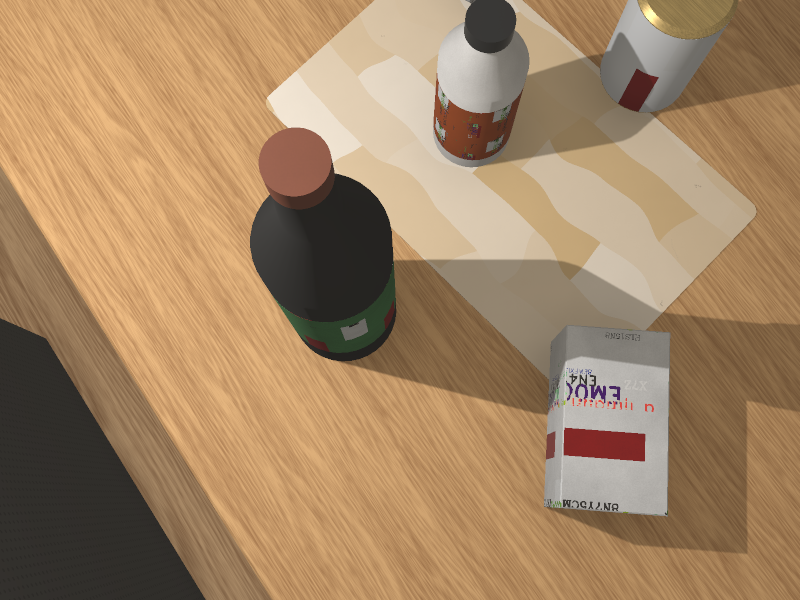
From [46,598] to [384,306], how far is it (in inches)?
23.39

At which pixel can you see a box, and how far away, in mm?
[608, 421], 577 mm

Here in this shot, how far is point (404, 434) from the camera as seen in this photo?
64.6 centimetres

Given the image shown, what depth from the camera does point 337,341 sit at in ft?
1.885

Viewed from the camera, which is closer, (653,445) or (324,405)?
(653,445)

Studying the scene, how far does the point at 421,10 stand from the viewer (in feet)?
2.349

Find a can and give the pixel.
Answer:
[660,49]

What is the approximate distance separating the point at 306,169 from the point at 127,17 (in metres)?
0.425

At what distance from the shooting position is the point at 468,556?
0.628 m

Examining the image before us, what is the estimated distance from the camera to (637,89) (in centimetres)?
66.0

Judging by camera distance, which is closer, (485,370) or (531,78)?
(485,370)

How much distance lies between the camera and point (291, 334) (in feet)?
2.173

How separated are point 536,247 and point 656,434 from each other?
6.70 inches

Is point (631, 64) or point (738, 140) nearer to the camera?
point (631, 64)

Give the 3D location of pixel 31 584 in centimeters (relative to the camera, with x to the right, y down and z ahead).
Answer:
(-37.1, 28.7, 91.4)

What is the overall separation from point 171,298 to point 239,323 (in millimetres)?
54

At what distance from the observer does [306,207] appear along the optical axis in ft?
1.260

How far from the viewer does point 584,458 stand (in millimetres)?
573

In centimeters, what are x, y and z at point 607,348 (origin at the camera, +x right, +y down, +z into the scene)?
(13.4, 3.1, 58.7)
